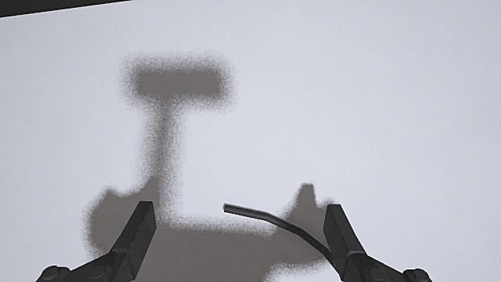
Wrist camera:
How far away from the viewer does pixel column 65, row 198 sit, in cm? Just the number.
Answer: 16.5
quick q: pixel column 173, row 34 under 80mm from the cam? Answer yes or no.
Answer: no
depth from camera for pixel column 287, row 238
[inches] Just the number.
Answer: 6.0
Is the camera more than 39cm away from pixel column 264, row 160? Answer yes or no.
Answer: no
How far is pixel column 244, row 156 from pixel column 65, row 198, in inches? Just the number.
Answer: 4.4
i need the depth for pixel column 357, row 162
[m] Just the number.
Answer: 0.157
